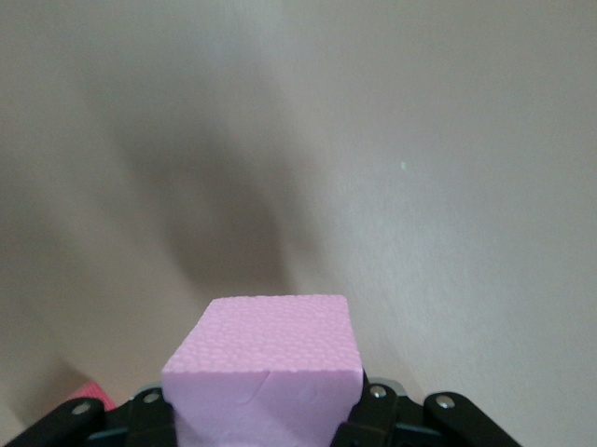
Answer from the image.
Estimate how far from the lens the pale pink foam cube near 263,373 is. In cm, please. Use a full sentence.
The pale pink foam cube near 263,373 sits 10 centimeters from the camera.

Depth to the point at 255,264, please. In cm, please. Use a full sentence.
From where the picture was taken, the point at 255,264 is about 26 centimeters away.

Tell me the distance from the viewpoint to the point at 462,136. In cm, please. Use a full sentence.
Measured from the camera, the point at 462,136 is 25 centimeters away.

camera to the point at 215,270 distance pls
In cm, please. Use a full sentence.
Along the camera's viewing axis, the point at 215,270 is 26 centimeters out.

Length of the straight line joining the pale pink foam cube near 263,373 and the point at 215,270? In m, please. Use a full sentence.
In the real scene, the pale pink foam cube near 263,373 and the point at 215,270 are separated by 0.17 meters, point to point.

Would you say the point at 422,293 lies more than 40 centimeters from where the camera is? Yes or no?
No.

